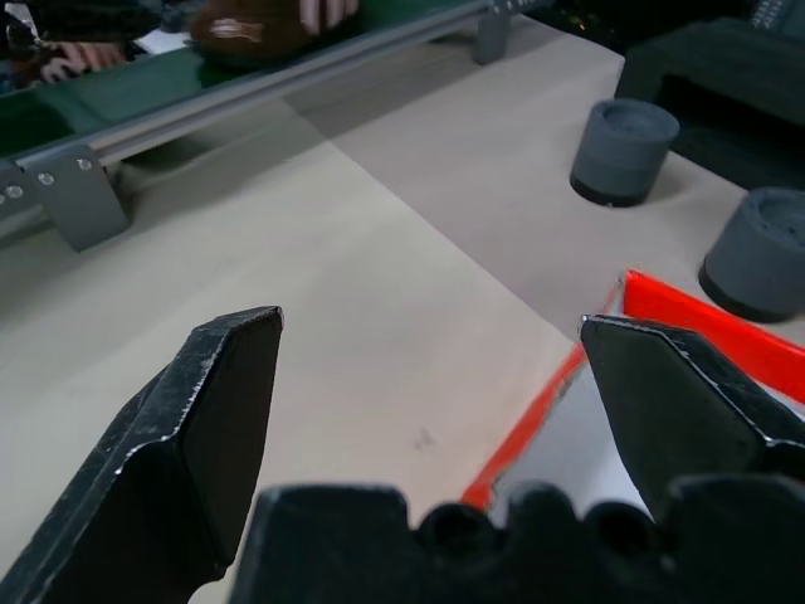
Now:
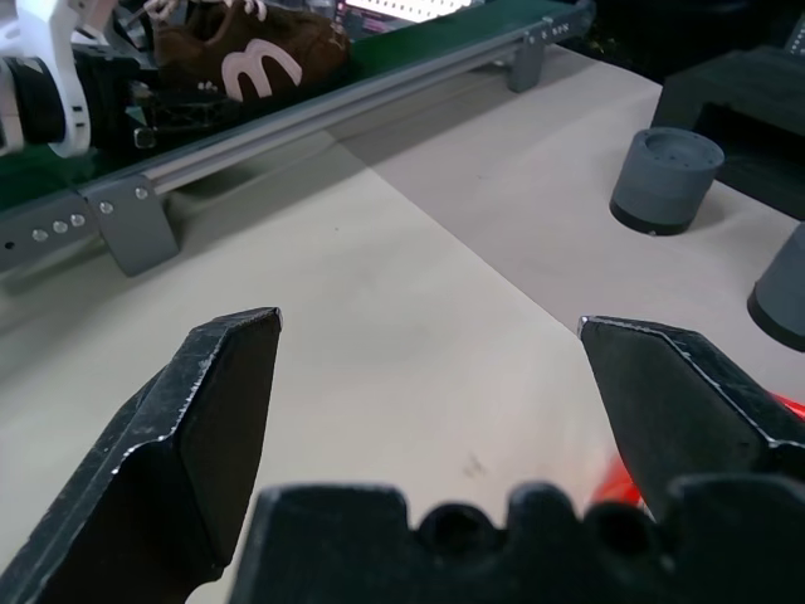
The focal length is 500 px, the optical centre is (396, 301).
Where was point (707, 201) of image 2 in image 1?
[663, 173]
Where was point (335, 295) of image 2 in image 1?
[292, 269]
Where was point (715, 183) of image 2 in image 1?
[670, 154]
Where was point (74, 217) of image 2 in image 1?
[11, 188]
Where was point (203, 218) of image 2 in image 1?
[155, 192]
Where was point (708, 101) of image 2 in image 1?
[667, 73]
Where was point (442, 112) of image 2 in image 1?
[405, 84]
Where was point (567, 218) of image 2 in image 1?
[528, 190]
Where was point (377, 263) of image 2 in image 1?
[336, 237]
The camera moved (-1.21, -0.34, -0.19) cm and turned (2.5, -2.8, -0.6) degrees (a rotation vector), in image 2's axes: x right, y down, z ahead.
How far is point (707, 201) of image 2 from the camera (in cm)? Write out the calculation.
In image 1: (663, 173)
Lens distortion: small
Without the rotation = (663, 173) rotated by (-2.5, 2.8, 0.6) degrees = (694, 196)
Parallax in x = 694 − 707 = -13 px
Pixels from centre = 694 − 396 = 298 px
Depth = (focal length × move right − pixels from centre × move ahead) / parallax = (500 × (-1.21) − 298 × (-0.19)) / (-13) = (-605 − (-56.62)) / (-13) = -548.38 / (-13) = 42.2 cm
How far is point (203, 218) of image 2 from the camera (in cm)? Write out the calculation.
In image 1: (155, 192)
Lens distortion: small
Without the rotation = (155, 192) rotated by (-2.5, 2.8, 0.6) degrees = (187, 214)
Parallax in x = 187 − 203 = -16 px
Pixels from centre = 187 − 396 = -209 px
Depth = (focal length × move right − pixels from centre × move ahead) / parallax = (500 × (-1.21) − (-209) × (-0.19)) / (-16) = (-605 − 39.71) / (-16) = -644.71 / (-16) = 40.3 cm
